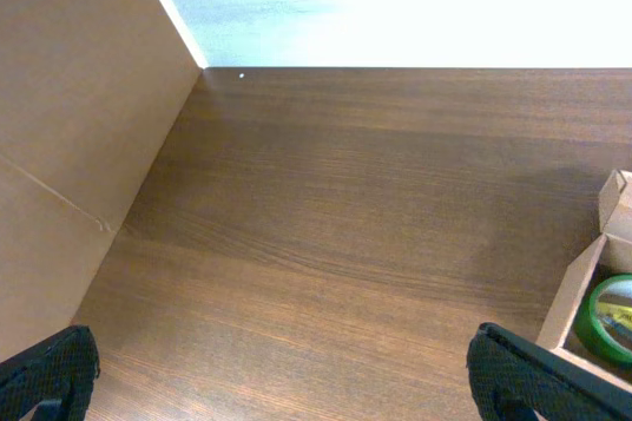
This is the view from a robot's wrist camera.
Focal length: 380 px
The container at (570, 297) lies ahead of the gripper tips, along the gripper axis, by 24.6 cm.
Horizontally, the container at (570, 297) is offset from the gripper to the right.
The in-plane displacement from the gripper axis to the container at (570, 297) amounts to 29.4 cm right and 18.6 cm down.
